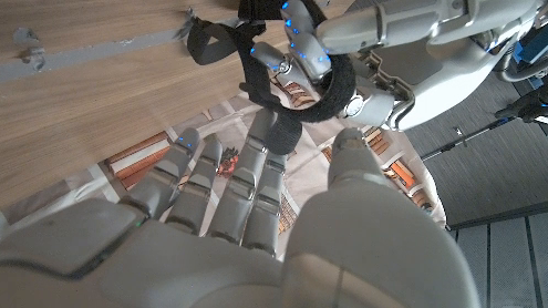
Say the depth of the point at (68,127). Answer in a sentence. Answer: The distance from the camera to the point at (68,127) is 11.6 inches.
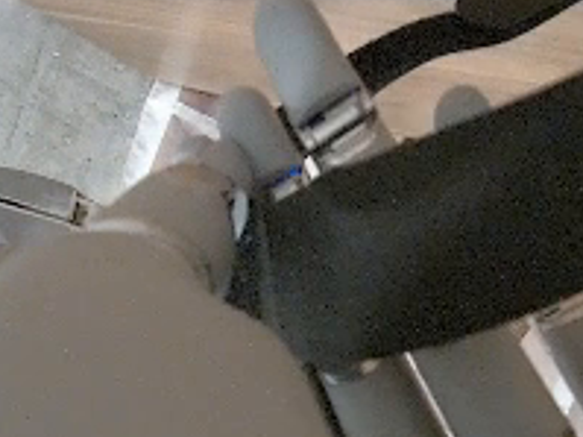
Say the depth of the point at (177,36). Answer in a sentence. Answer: The distance from the camera to the point at (177,36) is 26.8 inches.
